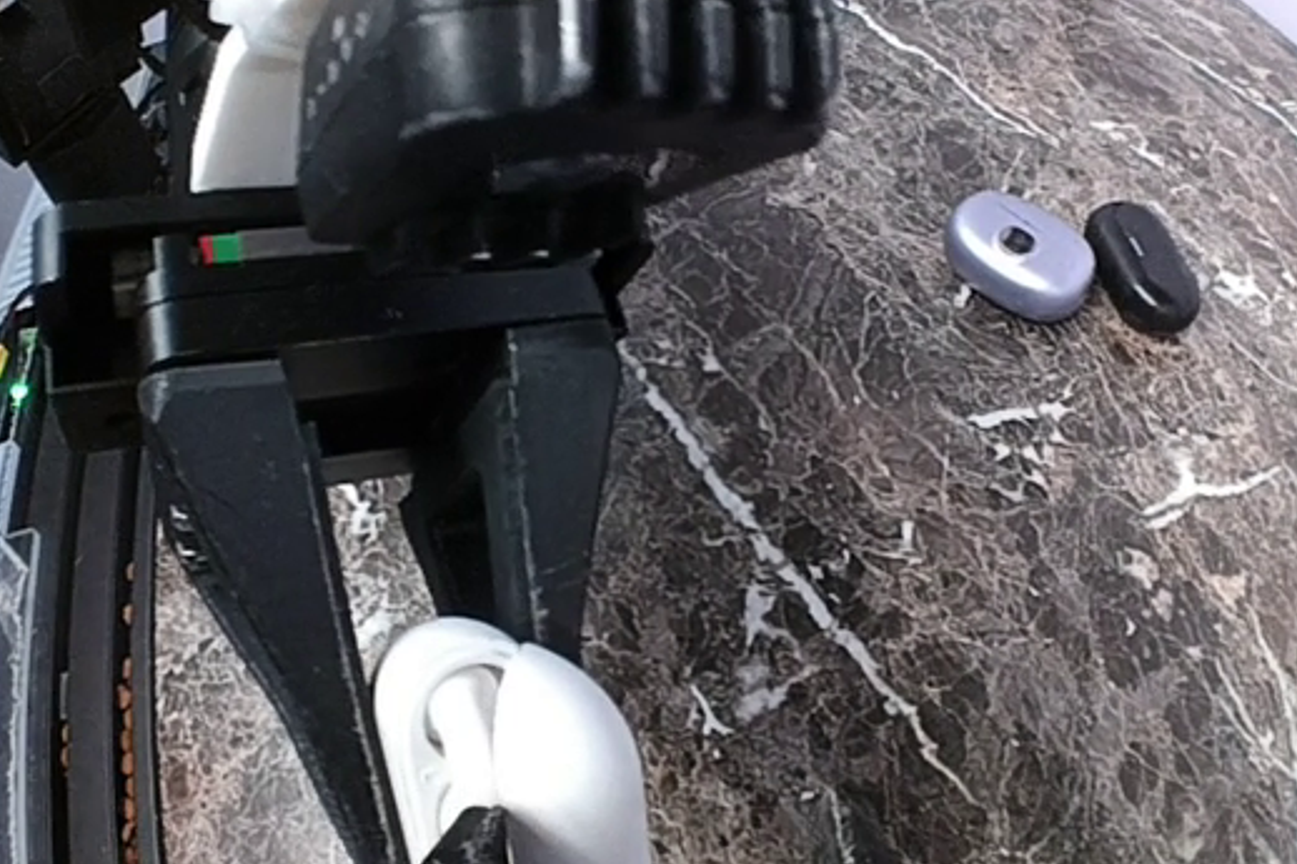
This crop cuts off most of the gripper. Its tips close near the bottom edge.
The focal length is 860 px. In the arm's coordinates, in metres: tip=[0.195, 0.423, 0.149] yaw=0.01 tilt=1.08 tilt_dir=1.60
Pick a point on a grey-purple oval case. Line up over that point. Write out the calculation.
Grey-purple oval case: pixel (1015, 251)
Going straight down, the gripper lands at: (661, 855)
Gap right in the picture: about 0.134 m
Gap up in the picture: about 0.219 m
Picture right, in the arm's axes = (cos(yaw), sin(yaw)) = (cos(0.01), sin(0.01)) = (1.000, 0.010)
Picture up, in the arm's axes = (-sin(yaw), cos(yaw)) = (-0.010, 1.000)
Move = gap right * picture right + gap up * picture up = 0.134 * (1.000, 0.010) + 0.219 * (-0.010, 1.000) = (0.132, 0.220) m
Target = tip + move = (0.195, 0.423) + (0.132, 0.220) = (0.327, 0.643) m
Length of the move = sqrt(0.132^2 + 0.220^2) = 0.257 m
Lined up to begin with (within 0.02 m)? 0.257 >= 0.02, so no
